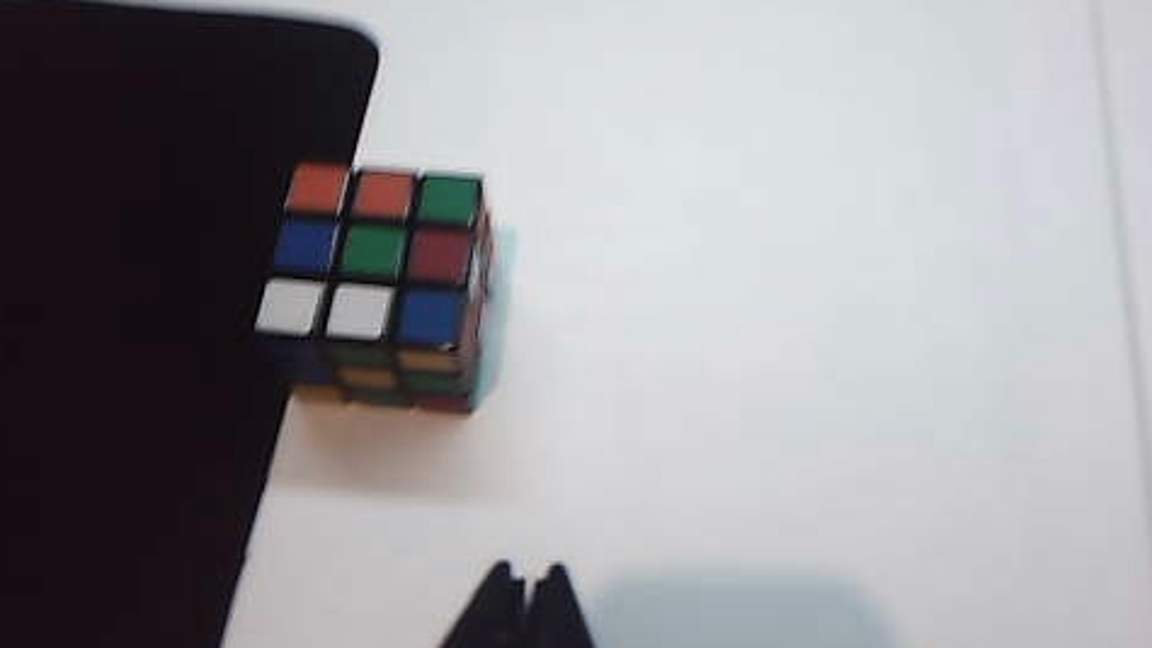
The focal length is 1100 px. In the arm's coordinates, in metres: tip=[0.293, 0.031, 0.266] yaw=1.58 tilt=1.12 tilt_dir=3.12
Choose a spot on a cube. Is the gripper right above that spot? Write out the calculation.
Cube: at (372, 302)
Where the gripper would land: below the picture
Offset right in the picture ≈ -0.055 m
Offset up in the picture ≈ 0.116 m
Picture right, in the arm's axes = (cos(yaw), sin(yaw)) = (cos(1.58), sin(1.58)) = (-0.009, 1.000)
Picture up, in the arm's axes = (-sin(yaw), cos(yaw)) = (-1.000, -0.009)
Move = offset right × picture right + offset up × picture up = -0.055 × (-0.009, 1.000) + 0.116 × (-1.000, -0.009) = (-0.116, -0.056) m
New position = tip + move = (0.293, 0.031) + (-0.116, -0.056) = (0.177, -0.025) m
Distance to move = √((-0.116)² + (-0.056)²) = 0.129 m
Lined up (within 0.02 m)? 0.129 ≥ 0.02, so no
